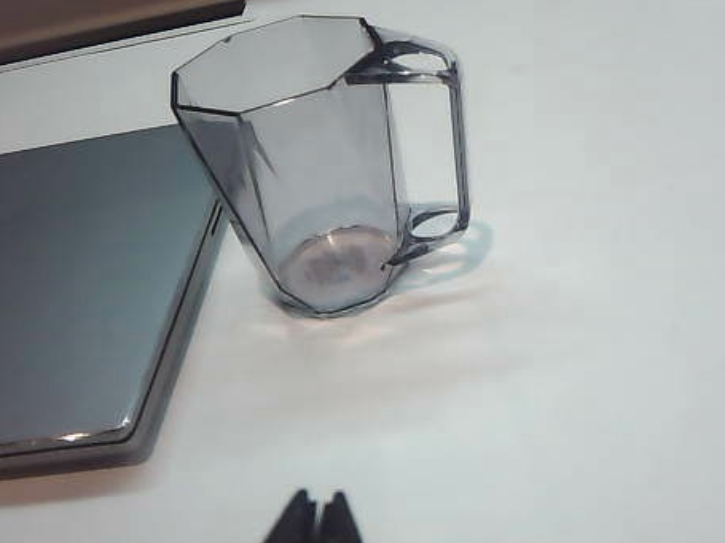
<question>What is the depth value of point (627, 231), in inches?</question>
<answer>12.0 inches</answer>
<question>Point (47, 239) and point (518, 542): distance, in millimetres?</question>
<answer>271 millimetres</answer>
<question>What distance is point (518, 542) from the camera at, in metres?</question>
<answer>0.213 metres</answer>
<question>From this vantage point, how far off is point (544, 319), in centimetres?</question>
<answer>27.6 centimetres</answer>
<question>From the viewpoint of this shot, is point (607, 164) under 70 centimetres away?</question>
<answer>Yes</answer>
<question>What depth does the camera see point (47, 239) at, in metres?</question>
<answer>0.367 metres</answer>
